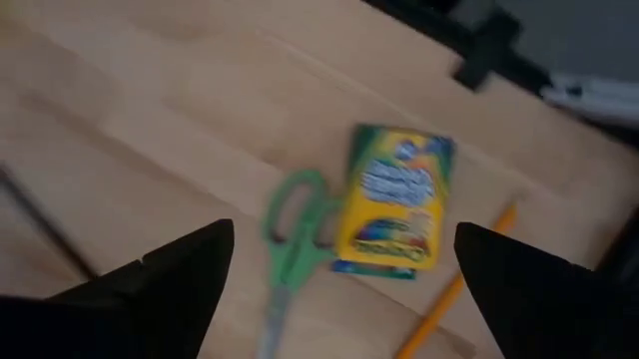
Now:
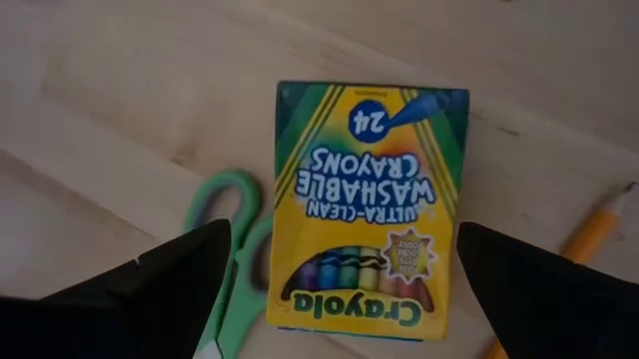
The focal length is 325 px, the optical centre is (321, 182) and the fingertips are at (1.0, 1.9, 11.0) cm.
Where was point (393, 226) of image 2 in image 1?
[412, 208]
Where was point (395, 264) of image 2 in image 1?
[411, 228]
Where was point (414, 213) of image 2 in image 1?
[423, 202]
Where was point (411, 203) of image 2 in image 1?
[423, 196]
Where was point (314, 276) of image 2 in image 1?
[366, 232]
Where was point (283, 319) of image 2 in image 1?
[349, 256]
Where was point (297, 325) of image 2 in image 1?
[356, 259]
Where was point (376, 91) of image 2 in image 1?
[410, 135]
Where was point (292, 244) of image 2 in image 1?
[357, 214]
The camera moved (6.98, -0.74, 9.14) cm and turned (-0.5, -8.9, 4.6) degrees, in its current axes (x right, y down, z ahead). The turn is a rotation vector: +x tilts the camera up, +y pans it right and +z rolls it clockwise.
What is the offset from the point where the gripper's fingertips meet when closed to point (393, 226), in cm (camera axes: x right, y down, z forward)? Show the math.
Same point in image 1: (412, 208)
Lens distortion: small
With the camera's turn undone = (412, 208) rotated by (0.5, 8.9, -4.6) degrees = (471, 197)
Parallax in x = 471 - 393 = 78 px
Pixels from centre = 471 - 321 = 150 px
Depth = (focal length * move right - pixels from centre * move ahead) / parallax = (325 * 6.98 - 150 * 9.14) / 78 = (2268.5 - 1371) / 78 = 897.5 / 78 = 11.5 cm
Right of the camera = (x - centre x) * depth / focal length = (393 - 321) * 11.5 / 325 = 2.5 cm
Down from the camera = (y - centre y) * depth / focal length = (226 - 182) * 11.5 / 325 = 1.6 cm
Offset = (right, down, depth) - fingertips = (2.5, 1.6, 11.5) - (1.0, 1.9, 11.0) = (1.5, -0.3, 0.5) cm
Is that point where the fingertips would close? maybe
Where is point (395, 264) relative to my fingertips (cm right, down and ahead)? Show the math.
Same point in image 1: (411, 228)
Lens distortion: small
With the camera's turn undone = (411, 228) rotated by (0.5, 8.9, -4.6) degrees = (472, 218)
Parallax in x = 472 - 395 = 77 px
Pixels from centre = 472 - 321 = 151 px
Depth = (focal length * move right - pixels from centre * move ahead) / parallax = (325 * 6.98 - 151 * 9.14) / 77 = (2268.5 - 1380.14) / 77 = 888.36 / 77 = 11.5 cm
Right of the camera = (x - centre x) * depth / focal length = (395 - 321) * 11.5 / 325 = 2.6 cm
Down from the camera = (y - centre y) * depth / focal length = (264 - 182) * 11.5 / 325 = 2.9 cm
Offset = (right, down, depth) - fingertips = (2.6, 2.9, 11.5) - (1.0, 1.9, 11.0) = (1.6, 1.0, 0.5) cm
Is that point where the fingertips would close? maybe
